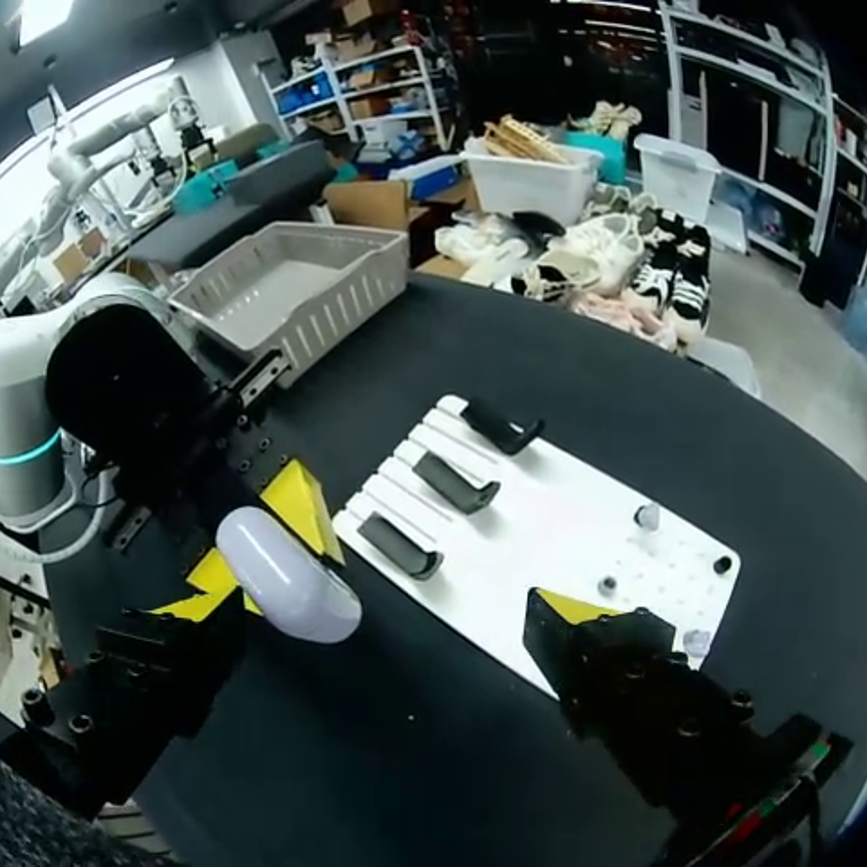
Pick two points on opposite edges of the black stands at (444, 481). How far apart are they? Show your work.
Real size ~ 6.0 cm
Edges: (413, 468), (488, 501)
Apparent size = sqrt((488 - 413)**2 + (501 - 468)**2) = 82 px
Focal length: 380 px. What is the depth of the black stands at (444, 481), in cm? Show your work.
Distance from the camera = focal length * real size / apparent size = 380 * 6.0 / 82 = 27.8 cm
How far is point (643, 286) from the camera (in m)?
0.637
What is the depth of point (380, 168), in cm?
258.0
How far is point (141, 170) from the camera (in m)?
1.913
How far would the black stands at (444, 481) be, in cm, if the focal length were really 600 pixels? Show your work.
Distance from the camera = focal length * real size / apparent size = 600 * 6.0 / 82 = 43.9 cm
